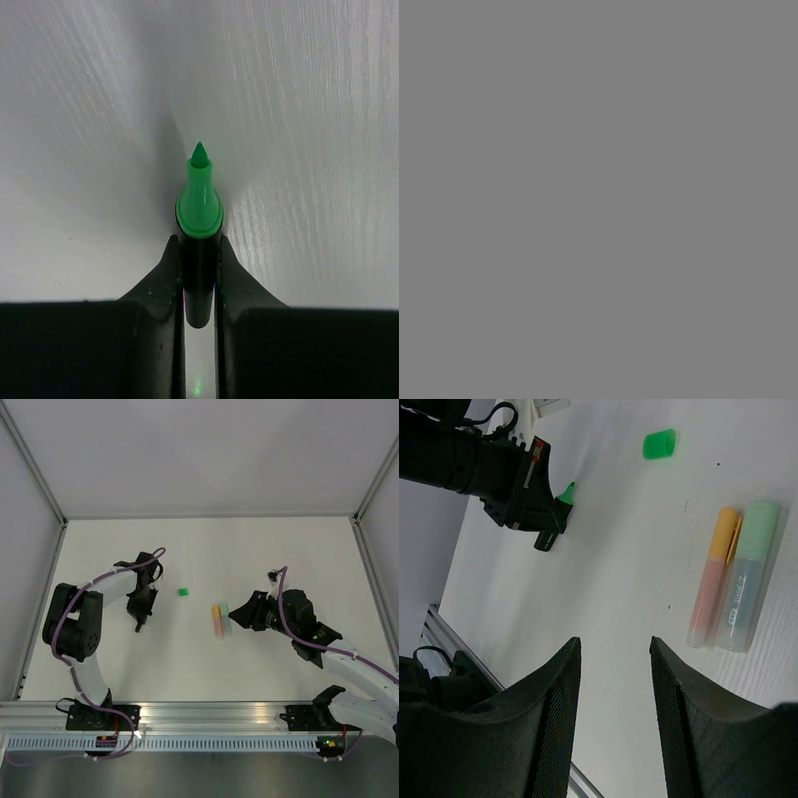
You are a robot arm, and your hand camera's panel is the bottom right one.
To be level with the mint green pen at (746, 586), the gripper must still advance 8.8 centimetres.
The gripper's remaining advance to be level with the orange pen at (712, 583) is 10.0 centimetres.
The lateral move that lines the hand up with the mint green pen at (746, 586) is 10.0 centimetres right.
